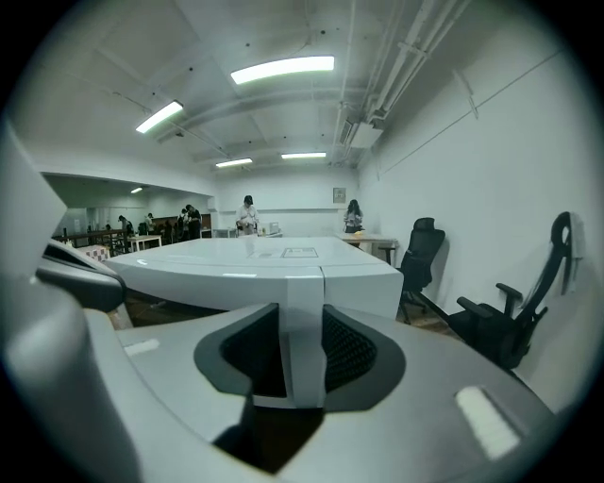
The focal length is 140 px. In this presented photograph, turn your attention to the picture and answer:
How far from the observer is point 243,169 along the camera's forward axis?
4915 millimetres

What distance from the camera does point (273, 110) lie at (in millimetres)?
2422

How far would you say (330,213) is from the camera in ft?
16.019

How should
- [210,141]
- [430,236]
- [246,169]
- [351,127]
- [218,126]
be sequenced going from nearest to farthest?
[430,236], [351,127], [218,126], [210,141], [246,169]

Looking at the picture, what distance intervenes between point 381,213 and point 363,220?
1.235 meters

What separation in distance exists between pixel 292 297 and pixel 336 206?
4.953 metres

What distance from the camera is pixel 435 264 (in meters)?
1.365

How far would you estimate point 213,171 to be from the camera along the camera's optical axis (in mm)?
4854

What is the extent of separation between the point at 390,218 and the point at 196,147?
557.5cm

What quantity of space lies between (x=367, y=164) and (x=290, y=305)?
178.27 inches

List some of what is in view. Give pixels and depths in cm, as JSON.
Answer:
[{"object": "white upright door handle", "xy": [303, 321], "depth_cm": 12.2}]

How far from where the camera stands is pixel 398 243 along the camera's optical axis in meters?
2.288

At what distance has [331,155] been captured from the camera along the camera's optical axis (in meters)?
3.711

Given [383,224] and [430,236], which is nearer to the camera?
[430,236]

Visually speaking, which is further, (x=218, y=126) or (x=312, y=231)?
(x=312, y=231)

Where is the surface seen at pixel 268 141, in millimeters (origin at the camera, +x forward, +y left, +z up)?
(3604, 1005, 2742)

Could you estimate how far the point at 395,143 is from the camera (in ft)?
6.876

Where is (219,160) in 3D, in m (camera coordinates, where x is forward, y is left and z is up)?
(4.055, 2.808, 2.532)
